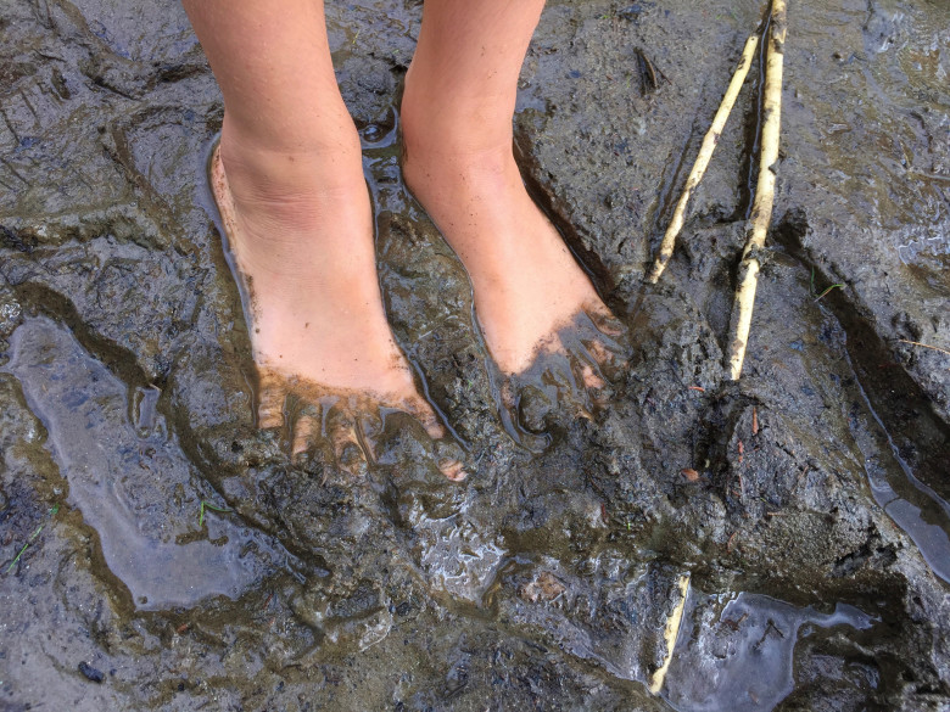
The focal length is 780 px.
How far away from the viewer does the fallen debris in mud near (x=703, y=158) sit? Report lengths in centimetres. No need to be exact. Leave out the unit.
40
